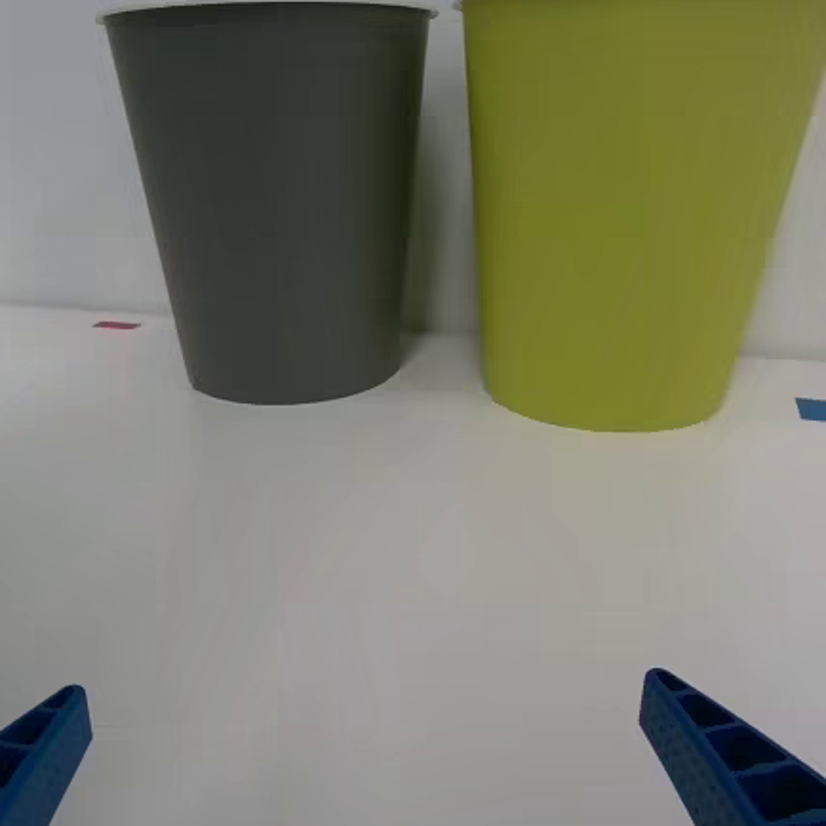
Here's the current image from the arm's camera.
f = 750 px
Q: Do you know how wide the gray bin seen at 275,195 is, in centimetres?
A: 16.9 centimetres
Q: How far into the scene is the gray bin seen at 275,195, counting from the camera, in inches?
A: 17.0 inches
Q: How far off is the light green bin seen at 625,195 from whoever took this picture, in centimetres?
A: 37.9 centimetres
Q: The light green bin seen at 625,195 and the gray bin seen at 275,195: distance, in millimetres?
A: 193 millimetres
